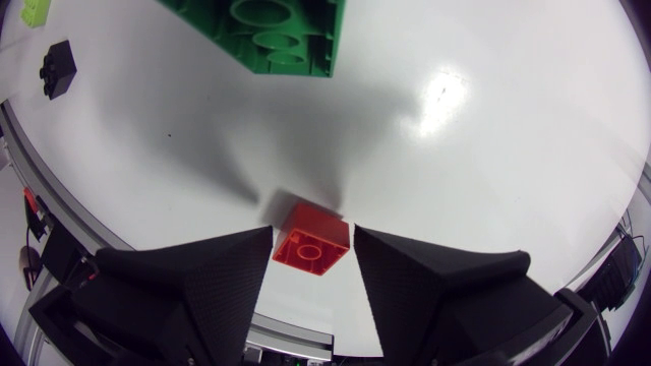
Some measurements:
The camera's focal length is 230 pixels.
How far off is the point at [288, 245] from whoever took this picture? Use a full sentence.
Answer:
Measured from the camera, the point at [288, 245] is 12.2 centimeters away.
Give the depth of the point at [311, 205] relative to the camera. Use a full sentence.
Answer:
Measured from the camera, the point at [311, 205] is 12.8 centimeters away.
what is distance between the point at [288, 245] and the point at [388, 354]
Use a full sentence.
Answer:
The 3D distance between the point at [288, 245] and the point at [388, 354] comes to 7.7 centimeters.
